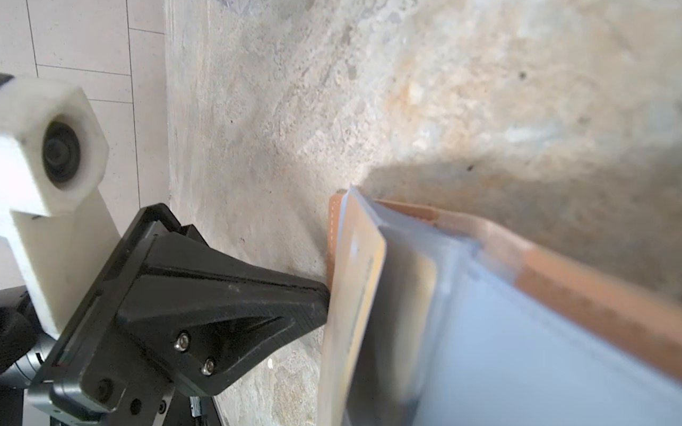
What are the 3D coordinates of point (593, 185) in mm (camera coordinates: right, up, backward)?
(47, 4, -76)

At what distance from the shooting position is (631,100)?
0.235 feet

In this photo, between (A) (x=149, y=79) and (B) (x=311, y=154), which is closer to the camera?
(B) (x=311, y=154)

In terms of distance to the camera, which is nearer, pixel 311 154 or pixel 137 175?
pixel 311 154

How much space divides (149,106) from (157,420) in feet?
1.747

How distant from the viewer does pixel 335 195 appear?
14.7cm

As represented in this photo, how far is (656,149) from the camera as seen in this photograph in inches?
2.70

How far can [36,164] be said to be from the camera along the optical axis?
0.093 meters

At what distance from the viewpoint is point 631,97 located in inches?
2.82

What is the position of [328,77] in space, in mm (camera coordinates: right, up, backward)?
(-7, 50, -151)

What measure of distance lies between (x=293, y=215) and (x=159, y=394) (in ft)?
0.328

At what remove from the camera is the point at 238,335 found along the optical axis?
0.159 meters

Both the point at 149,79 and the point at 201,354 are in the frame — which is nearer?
the point at 201,354

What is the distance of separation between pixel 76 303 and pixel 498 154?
6.25 inches

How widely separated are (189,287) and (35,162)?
0.208ft

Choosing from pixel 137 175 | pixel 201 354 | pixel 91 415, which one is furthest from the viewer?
pixel 137 175

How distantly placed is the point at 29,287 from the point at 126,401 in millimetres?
54

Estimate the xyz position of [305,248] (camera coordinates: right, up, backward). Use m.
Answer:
(-0.019, -0.017, -0.173)

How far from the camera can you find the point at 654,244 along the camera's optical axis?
68 millimetres

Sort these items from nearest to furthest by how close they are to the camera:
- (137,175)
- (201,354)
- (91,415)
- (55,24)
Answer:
(91,415)
(201,354)
(55,24)
(137,175)

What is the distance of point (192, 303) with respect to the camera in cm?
12.8

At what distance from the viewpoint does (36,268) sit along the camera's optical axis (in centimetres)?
10.9

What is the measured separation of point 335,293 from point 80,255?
0.341 ft
